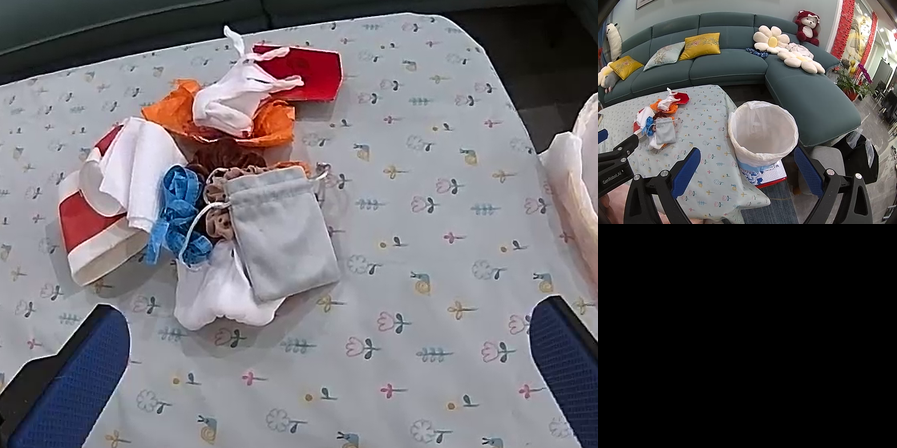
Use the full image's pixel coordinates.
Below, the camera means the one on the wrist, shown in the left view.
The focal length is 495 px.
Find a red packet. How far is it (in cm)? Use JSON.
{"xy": [309, 76], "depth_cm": 49.3}
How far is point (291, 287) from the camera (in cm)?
33.4
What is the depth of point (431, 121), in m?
0.466
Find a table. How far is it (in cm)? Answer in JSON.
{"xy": [405, 441], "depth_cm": 28.4}
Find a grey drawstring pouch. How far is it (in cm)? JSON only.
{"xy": [285, 232], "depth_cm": 35.2}
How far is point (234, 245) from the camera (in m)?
0.349
